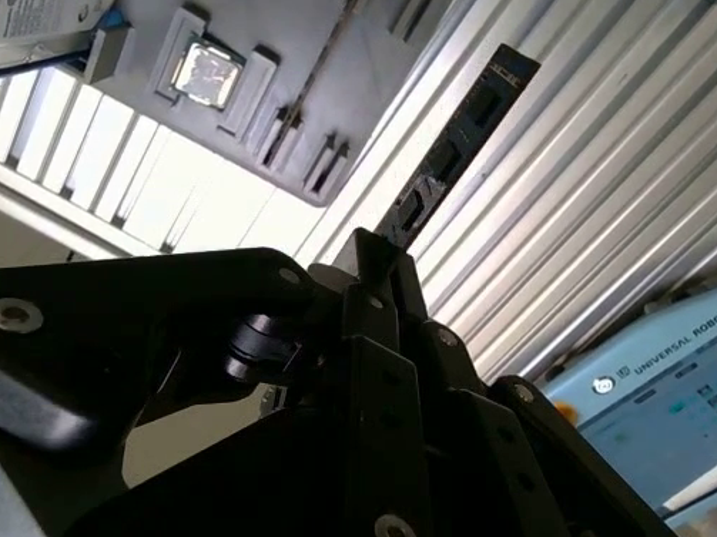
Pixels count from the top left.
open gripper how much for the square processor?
34 mm.
